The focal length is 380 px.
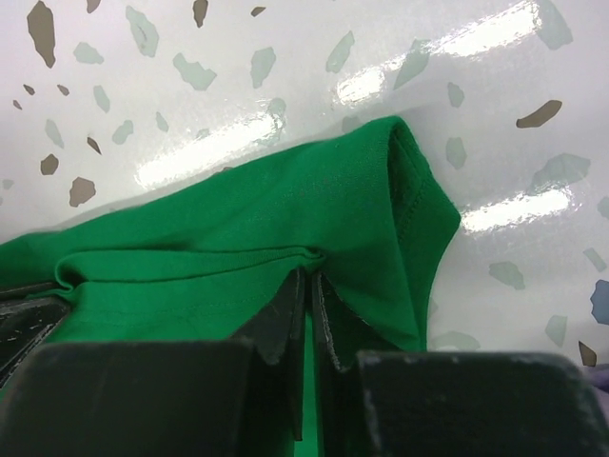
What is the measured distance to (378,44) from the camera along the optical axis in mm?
130

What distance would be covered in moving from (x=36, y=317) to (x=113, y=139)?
96mm

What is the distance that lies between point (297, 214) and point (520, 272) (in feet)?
0.30

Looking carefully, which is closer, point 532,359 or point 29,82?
point 532,359

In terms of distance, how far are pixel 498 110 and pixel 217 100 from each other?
0.11 metres

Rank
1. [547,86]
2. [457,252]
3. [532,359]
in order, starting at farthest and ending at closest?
[457,252] > [547,86] > [532,359]

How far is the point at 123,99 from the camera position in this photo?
16.2cm

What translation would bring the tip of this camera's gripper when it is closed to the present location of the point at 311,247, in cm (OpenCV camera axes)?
(0.1, -1.3, 0.5)

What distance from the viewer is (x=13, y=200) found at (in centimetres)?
19.9

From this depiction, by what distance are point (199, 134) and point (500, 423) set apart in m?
0.15

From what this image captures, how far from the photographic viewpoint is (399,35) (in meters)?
0.13

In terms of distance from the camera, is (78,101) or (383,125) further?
(78,101)

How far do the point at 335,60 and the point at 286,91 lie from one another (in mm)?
22

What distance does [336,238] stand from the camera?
0.492 feet

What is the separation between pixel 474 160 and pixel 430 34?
46 millimetres

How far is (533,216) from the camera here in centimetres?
13.6

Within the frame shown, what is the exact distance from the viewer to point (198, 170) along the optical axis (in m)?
0.17

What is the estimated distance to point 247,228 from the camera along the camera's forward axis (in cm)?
15.9

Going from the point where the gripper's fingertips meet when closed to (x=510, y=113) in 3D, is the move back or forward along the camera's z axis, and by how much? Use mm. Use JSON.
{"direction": "back", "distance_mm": 22}

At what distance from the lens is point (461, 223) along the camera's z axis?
144 millimetres

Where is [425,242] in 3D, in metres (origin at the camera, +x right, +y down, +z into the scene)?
(0.045, 0.003, 0.147)

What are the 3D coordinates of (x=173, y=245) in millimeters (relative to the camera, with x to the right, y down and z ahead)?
(-65, 5, 175)

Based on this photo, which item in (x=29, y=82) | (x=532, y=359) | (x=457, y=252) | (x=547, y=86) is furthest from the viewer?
(x=29, y=82)

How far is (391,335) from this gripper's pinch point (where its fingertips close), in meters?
0.04

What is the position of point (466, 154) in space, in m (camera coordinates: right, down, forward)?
(0.056, -0.029, 0.135)

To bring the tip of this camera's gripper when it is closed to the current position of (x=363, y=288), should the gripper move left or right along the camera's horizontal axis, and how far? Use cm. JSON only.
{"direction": "right", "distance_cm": 2.3}

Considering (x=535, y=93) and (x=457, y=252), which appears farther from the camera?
(x=457, y=252)
